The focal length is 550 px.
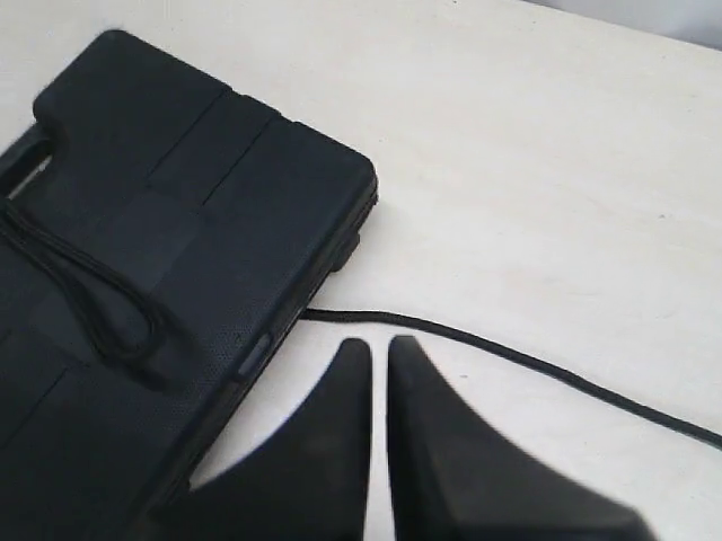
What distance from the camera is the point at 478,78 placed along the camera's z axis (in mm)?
441

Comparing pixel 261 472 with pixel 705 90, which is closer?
pixel 261 472

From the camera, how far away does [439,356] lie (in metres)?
0.349

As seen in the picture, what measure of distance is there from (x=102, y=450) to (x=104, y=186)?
143 mm

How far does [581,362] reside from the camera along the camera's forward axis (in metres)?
0.349

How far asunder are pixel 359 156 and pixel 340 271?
8.2 centimetres

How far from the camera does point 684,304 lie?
365 millimetres

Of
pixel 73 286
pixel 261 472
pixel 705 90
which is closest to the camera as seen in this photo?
pixel 261 472

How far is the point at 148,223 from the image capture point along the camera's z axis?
1.017ft

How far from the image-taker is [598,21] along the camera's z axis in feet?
1.521

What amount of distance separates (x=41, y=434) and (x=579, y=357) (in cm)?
30.2

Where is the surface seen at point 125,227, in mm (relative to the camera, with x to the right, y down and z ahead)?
(-129, -12, 309)

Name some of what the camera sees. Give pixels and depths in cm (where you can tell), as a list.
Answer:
- case lid (191, 170): 32.3 cm
- cord (530, 363)

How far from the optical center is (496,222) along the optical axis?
0.388m

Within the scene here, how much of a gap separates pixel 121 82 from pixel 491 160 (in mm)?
255

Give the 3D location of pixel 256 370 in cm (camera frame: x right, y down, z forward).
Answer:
(-5.3, 6.2, 28.5)

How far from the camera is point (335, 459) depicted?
7.0 cm
